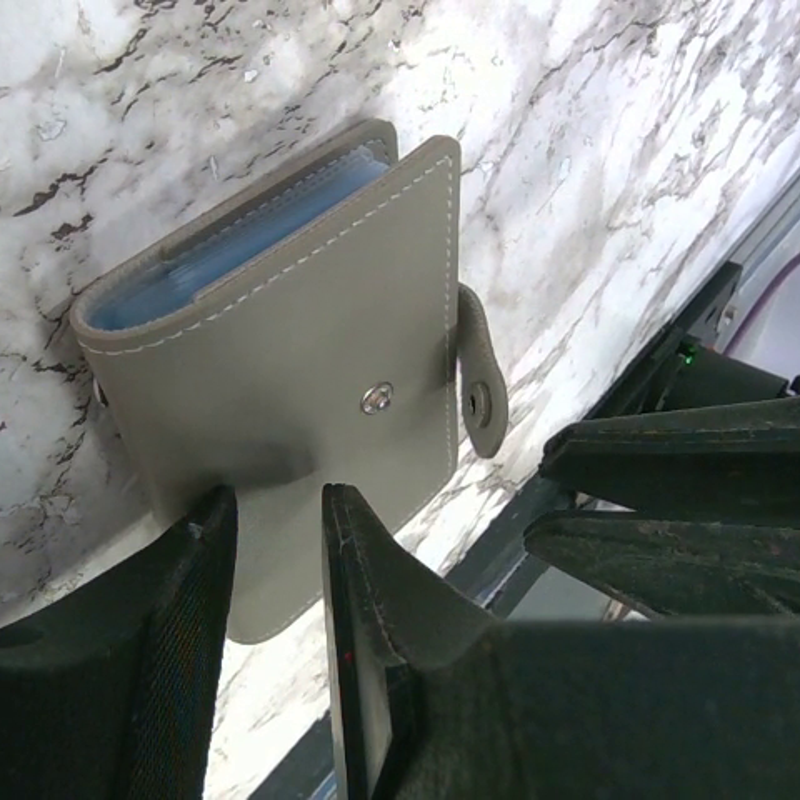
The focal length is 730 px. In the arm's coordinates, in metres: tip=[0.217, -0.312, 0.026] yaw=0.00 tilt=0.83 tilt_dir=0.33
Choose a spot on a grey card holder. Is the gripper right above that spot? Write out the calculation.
Grey card holder: at (277, 332)
Spot straight below the gripper: (271, 495)
Offset right in the picture: about -0.001 m
Offset up in the picture: about 0.041 m
Picture right, in the arm's axes = (cos(yaw), sin(yaw)) = (cos(0.00), sin(0.00)) = (1.000, 0.000)
Picture up, in the arm's axes = (-sin(yaw), cos(yaw)) = (0.000, 1.000)
Move = offset right * picture right + offset up * picture up = -0.001 * (1.000, 0.000) + 0.041 * (0.000, 1.000) = (-0.001, 0.041) m
New position = tip + move = (0.217, -0.312) + (-0.001, 0.041) = (0.216, -0.271) m
Distance to move = sqrt((-0.001)^2 + 0.041^2) = 0.041 m
Lined up (within 0.02 m)? 0.041 >= 0.02, so no
